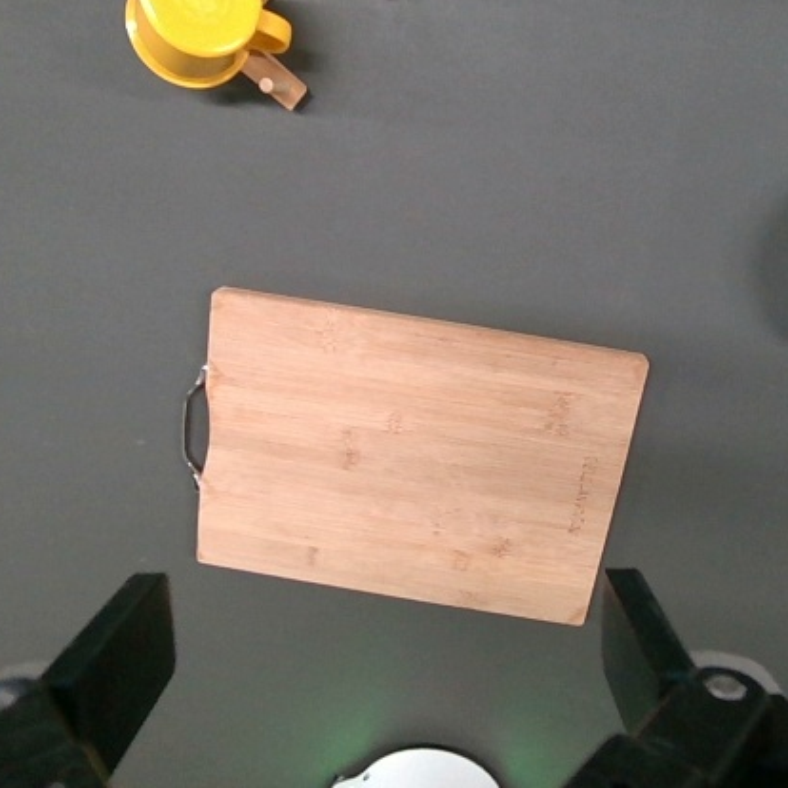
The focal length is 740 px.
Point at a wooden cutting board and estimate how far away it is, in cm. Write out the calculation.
Location: (398, 455)
Edges: (211, 426), (617, 490)
Size in pixels = √((617 - 211)² + (490 - 426)²) = 411 px
Real size ≈ 32.3 cm
Distance = focal length × real size / size in pixels = 740 × 32.3 / 411 = 58.2 cm
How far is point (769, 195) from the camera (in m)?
0.521
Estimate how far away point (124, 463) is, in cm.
61.0
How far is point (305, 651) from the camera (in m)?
0.652
